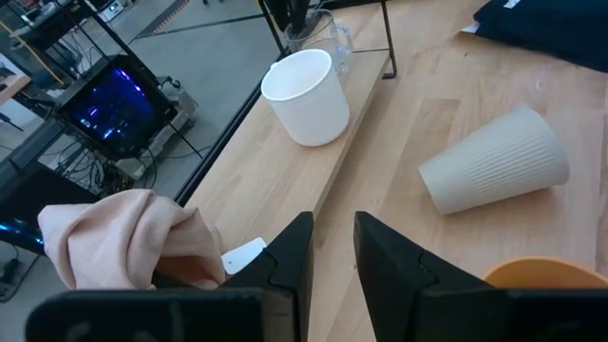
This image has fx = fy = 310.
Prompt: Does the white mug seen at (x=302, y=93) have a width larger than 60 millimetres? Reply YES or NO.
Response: YES

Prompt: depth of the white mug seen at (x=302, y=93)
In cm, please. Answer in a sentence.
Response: Looking through the camera, the white mug seen at (x=302, y=93) is about 31.8 centimetres away.

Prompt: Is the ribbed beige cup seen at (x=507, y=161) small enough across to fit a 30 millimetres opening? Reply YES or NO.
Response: NO

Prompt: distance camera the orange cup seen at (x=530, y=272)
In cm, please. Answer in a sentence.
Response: The orange cup seen at (x=530, y=272) is at a depth of 18.5 centimetres.

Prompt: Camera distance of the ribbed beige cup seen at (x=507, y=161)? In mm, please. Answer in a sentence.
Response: The ribbed beige cup seen at (x=507, y=161) has a depth from the camera of 264 millimetres.

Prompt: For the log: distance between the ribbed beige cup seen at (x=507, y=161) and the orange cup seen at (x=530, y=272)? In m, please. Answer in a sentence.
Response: The ribbed beige cup seen at (x=507, y=161) and the orange cup seen at (x=530, y=272) are 0.112 metres apart.

